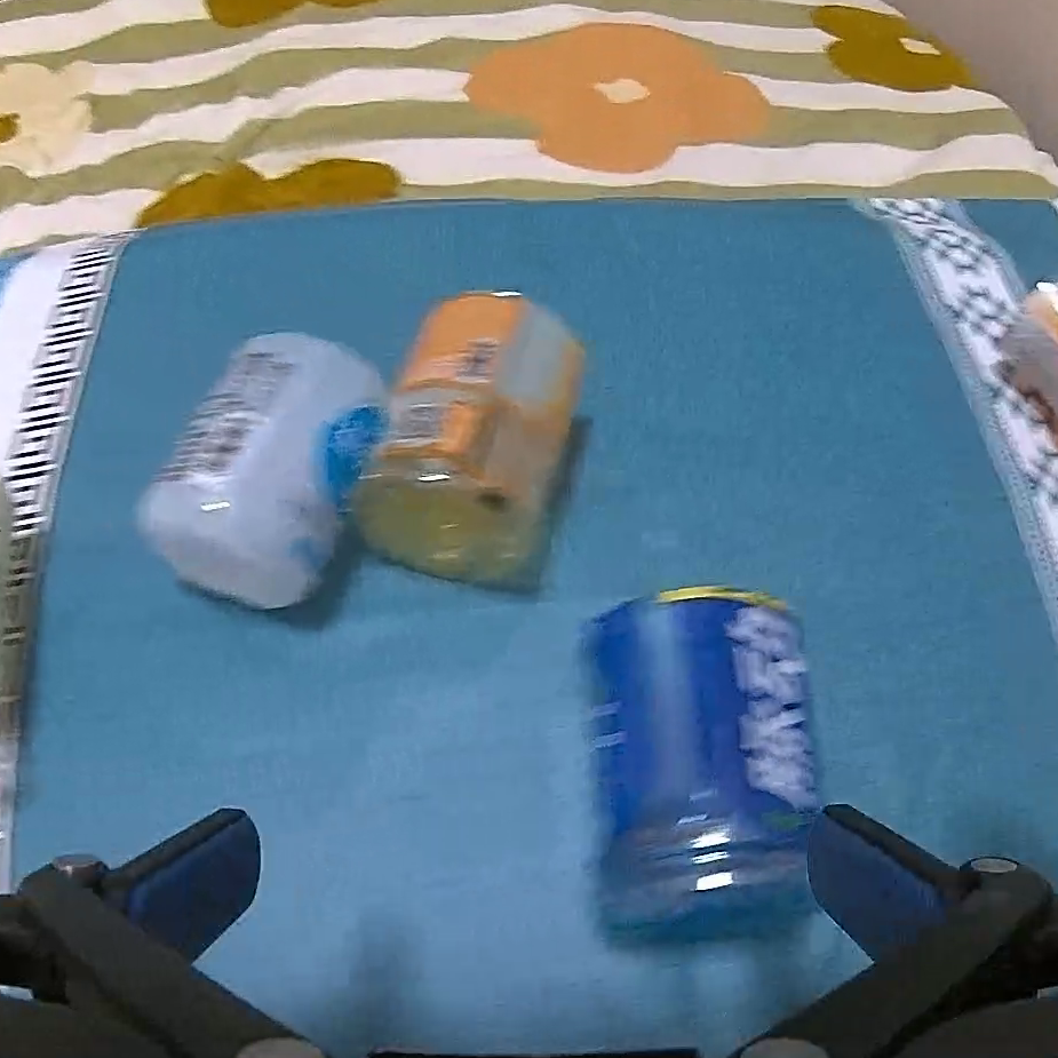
Side to side, the width of the orange cup near (471, 455) is about 6 cm.
Of the pair the flowered quilt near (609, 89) and the white cup near (265, 472), the one farther out is the flowered quilt.
Measured along its longest side, the orange cup near (471, 455) is about 10 cm.
The vector from the orange cup near (471, 455) to the flowered quilt has a length of 68 cm.
In the comparison between the teal cloth and the orange cup near (471, 455), the closer to the camera is the orange cup.
The distance of the blue cup near (706, 761) from the teal cloth near (780, 421) is about 18 cm.
